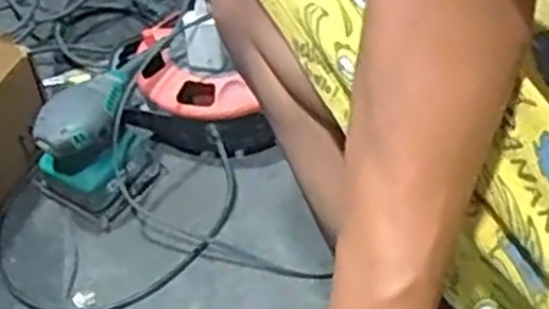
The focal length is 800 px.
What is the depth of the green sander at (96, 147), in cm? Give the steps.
Edges: (60, 88), (108, 226)
True size ≈ 16.0 cm
Size in pixels = √((108 − 60)² + (226 − 88)²) = 146 px
Distance = focal length × true size ÷ size in pixels = 800 × 16.0 ÷ 146 = 87.7 cm
